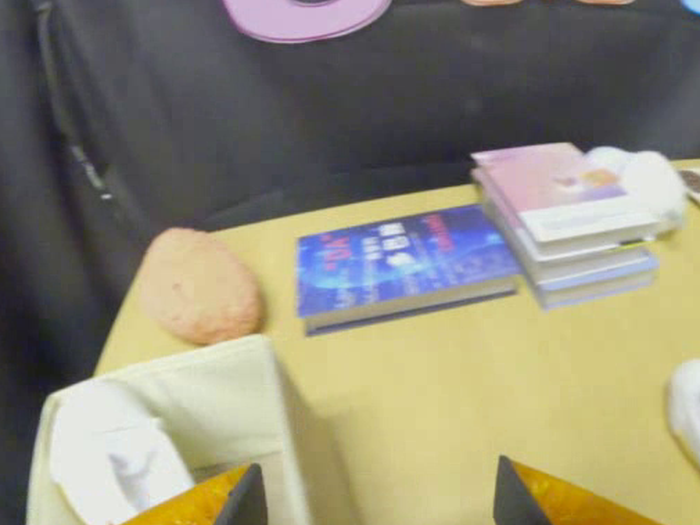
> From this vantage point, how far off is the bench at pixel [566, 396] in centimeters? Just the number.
39.2
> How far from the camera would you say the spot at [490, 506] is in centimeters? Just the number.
31.3
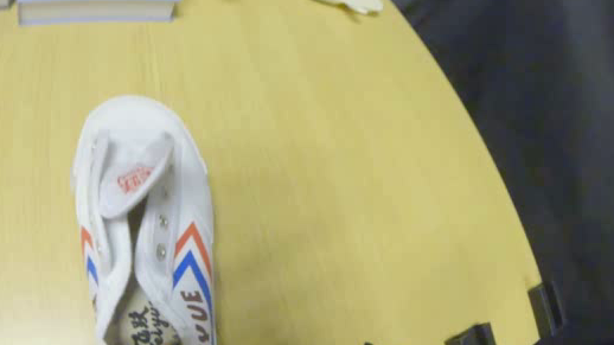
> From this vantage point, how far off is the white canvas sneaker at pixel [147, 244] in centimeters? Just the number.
19.7
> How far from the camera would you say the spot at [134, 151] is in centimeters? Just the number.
22.0
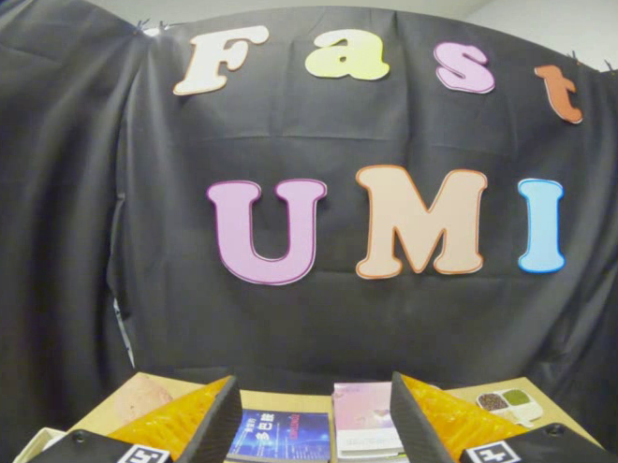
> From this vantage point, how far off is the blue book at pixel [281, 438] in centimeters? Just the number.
45.1
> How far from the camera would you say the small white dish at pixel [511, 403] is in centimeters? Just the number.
50.3
